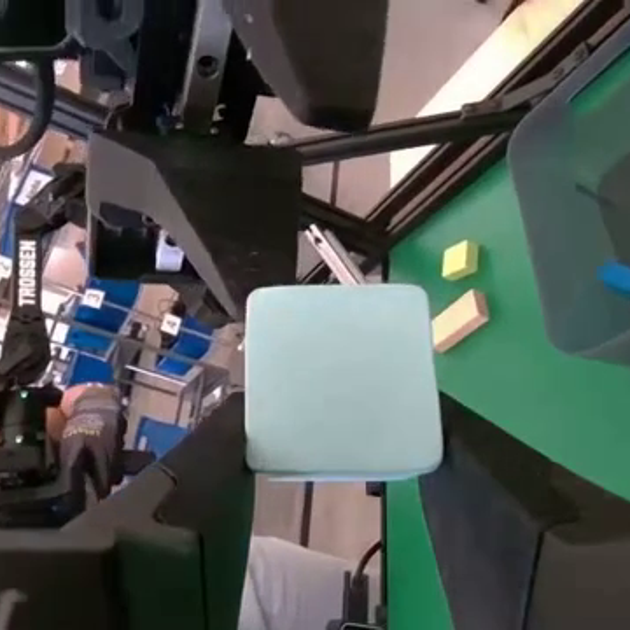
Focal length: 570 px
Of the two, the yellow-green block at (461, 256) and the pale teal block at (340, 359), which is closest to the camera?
pale teal block

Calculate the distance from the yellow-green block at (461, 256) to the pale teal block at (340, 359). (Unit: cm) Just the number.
47.1

